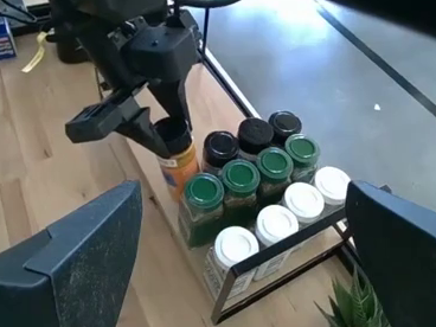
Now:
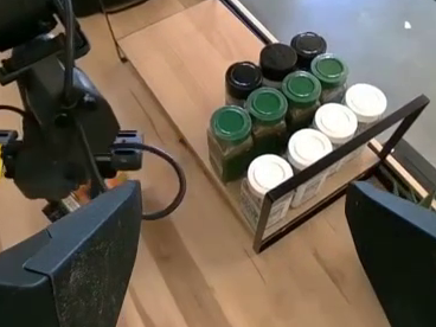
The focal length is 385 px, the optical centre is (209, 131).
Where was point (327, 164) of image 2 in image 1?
[293, 242]
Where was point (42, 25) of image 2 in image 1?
moved
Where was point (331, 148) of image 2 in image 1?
[297, 227]
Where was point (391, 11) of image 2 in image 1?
[362, 92]
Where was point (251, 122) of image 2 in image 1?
[224, 192]
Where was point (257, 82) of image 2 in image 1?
[233, 153]
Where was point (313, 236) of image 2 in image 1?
[272, 310]
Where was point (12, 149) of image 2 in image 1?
moved
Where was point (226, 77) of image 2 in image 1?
[205, 144]
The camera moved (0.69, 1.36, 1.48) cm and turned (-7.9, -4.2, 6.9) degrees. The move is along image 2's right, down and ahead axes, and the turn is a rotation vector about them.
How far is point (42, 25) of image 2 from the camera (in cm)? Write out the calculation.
Match in image 1: it moved, so can't triangulate
Estimated depth ≈ 32.4 cm
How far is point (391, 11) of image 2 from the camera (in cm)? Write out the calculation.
Match in image 1: (362, 92)
Lens distortion: small
Corrected for the turn = (362, 92) rotated by (7.9, 4.2, -6.9) degrees = (391, 14)
Disparity in y = 14 - 11 = 3 px, too small to triangulate
Estimated depth ≈ 186.4 cm
